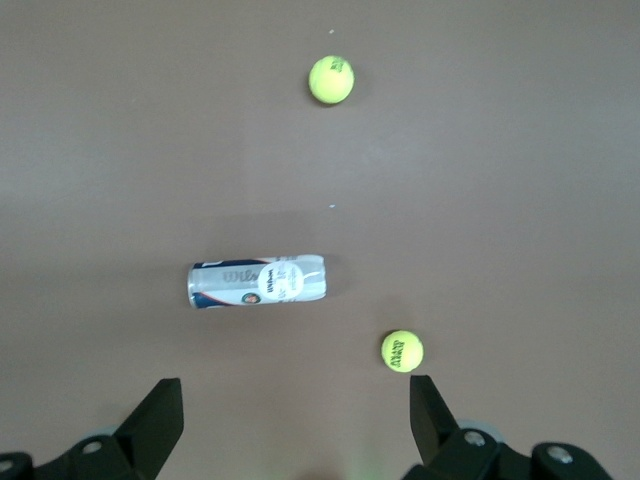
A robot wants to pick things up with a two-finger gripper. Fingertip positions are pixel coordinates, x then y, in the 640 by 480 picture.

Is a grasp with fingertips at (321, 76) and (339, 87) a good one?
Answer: No

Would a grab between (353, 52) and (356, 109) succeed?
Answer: No

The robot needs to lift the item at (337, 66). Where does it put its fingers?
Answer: [[304, 74], [357, 89]]

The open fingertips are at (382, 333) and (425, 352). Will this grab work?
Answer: Yes

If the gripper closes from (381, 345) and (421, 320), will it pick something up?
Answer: No

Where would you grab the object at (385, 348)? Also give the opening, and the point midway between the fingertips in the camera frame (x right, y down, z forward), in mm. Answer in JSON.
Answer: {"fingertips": [[379, 362], [422, 335]], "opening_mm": 88, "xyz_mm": [136, 186, 669]}

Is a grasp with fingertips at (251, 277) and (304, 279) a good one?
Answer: No

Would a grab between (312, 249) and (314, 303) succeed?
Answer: No

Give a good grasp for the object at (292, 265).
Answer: [[257, 253], [261, 307]]

